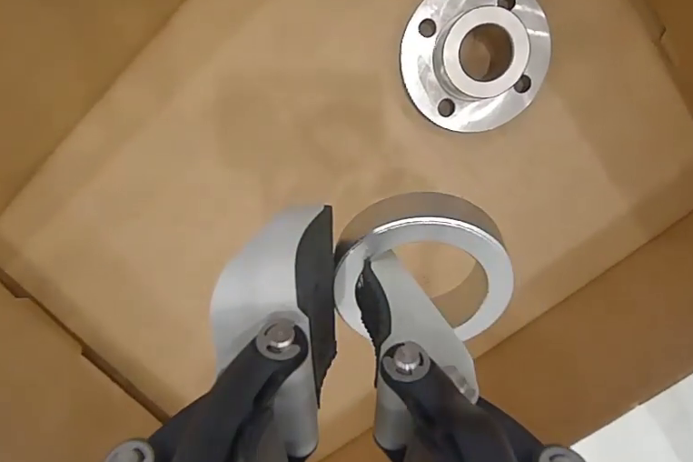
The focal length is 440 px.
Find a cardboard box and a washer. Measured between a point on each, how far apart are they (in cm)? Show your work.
Cardboard box: pixel (119, 6), depth ≈ 15.1 cm
Washer: pixel (487, 10), depth ≈ 14.3 cm
Offset across the image ≈ 12.8 cm
Depth offset = 15.1 - 14.3 = 0.8 cm
Straight-line distance = sqrt(offset across the image^2 + depth offset^2) = sqrt(12.8^2 + 0.8^2) = 12.8 cm
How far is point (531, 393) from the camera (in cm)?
17.6
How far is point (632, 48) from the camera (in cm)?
16.2
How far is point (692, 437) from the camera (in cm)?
22.4
